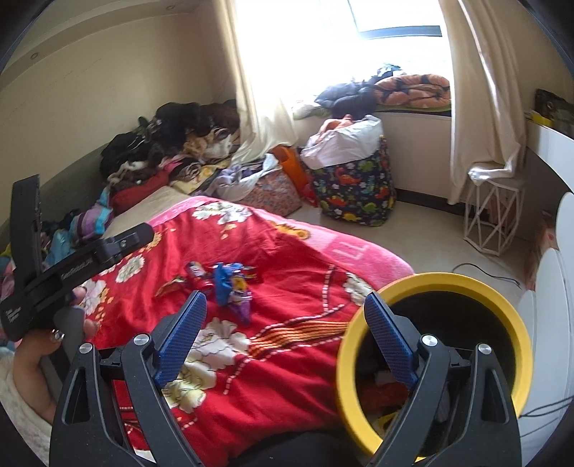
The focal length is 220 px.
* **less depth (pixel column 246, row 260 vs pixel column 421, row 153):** Pixel column 246, row 260.
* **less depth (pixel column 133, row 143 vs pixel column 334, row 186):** Pixel column 334, row 186.
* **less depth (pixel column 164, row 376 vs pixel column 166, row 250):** Pixel column 164, row 376.
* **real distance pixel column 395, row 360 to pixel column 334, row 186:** 122.0cm.
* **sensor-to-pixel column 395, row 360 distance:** 7.5cm.
